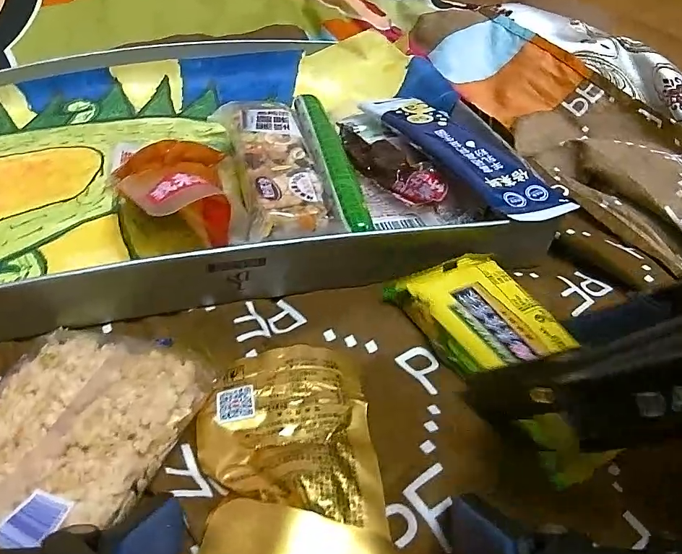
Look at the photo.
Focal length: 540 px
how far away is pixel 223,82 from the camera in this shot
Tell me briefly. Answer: 0.387 meters from the camera.
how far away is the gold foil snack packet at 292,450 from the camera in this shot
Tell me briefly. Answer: 0.159 meters from the camera.
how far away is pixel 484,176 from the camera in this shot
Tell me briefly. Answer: 0.272 meters from the camera.
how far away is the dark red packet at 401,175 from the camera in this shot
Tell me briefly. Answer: 0.290 meters from the camera.
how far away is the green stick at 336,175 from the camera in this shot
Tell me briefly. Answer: 0.272 meters from the camera.
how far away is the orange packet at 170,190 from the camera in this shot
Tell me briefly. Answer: 0.194 meters from the camera.
